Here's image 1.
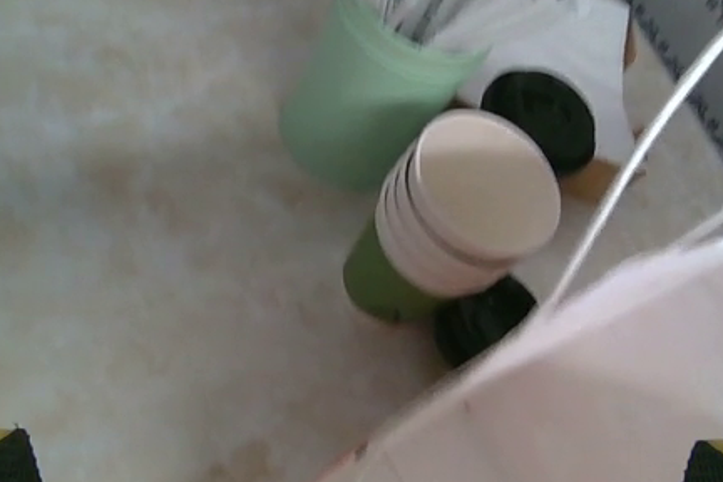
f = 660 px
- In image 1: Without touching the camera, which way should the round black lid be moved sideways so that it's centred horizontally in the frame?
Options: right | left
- left
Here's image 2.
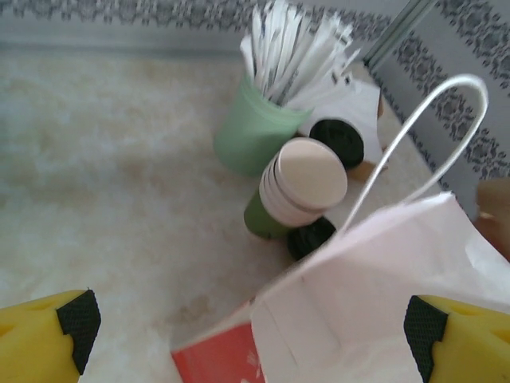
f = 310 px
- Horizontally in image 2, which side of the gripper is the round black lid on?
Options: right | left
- right
